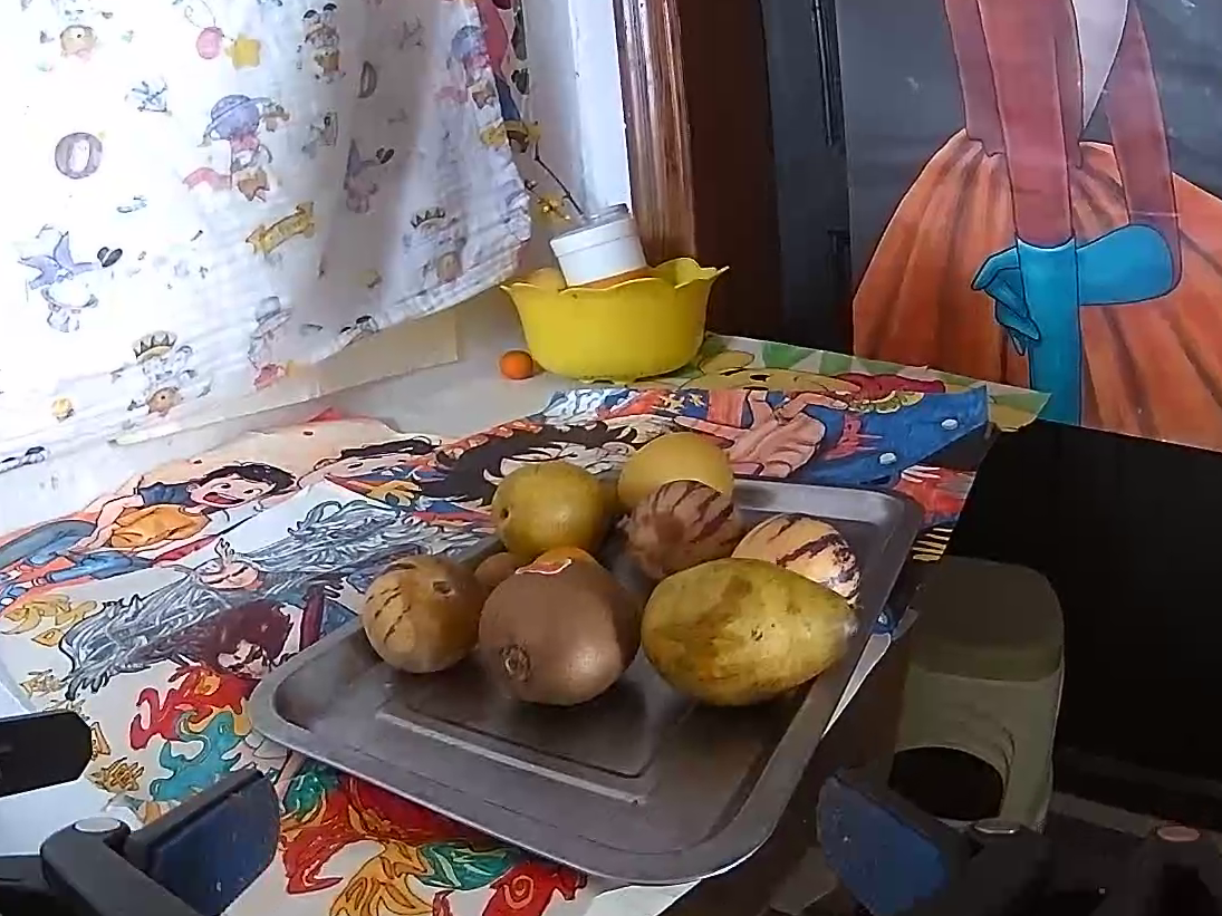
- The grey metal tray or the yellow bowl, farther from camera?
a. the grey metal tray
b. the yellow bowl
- b.
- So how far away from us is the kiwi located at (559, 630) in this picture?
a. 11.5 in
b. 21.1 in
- a.
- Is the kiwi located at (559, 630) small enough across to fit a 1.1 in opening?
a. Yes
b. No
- b.
